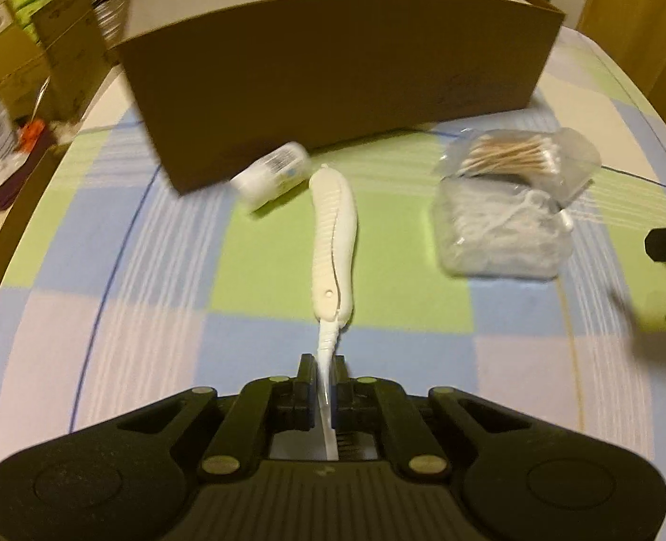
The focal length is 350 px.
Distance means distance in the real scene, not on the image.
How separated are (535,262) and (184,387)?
0.210m

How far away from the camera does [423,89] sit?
23.0cm

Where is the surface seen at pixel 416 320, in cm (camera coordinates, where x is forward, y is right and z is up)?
(18.5, 4.5, -2.7)

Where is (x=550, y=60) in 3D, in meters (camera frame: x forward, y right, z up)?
(0.373, 0.318, 0.306)

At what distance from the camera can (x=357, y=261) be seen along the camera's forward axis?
0.668ft

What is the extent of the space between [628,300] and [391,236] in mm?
190

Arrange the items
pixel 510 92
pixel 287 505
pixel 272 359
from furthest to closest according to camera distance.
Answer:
pixel 510 92
pixel 272 359
pixel 287 505

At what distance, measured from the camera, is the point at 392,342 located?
179mm

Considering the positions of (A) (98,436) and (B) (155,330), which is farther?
(B) (155,330)

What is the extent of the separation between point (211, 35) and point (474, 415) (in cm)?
19.3

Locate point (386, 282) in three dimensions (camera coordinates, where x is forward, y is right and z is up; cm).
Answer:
(19.7, 3.0, -0.7)

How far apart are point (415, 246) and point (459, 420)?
14.4 cm

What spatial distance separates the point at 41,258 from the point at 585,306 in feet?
1.270

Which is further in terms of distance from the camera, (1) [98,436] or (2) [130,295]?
(2) [130,295]

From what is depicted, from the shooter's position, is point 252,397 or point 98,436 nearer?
point 98,436

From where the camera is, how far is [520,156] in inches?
8.28

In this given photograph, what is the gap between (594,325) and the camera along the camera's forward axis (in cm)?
18.4

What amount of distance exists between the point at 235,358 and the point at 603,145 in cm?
40.4

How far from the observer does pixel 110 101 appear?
293 mm

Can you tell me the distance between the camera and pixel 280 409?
0.317 ft

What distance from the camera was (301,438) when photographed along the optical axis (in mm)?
147

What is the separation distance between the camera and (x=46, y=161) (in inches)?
18.70

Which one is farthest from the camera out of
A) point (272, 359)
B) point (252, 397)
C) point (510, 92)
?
point (510, 92)
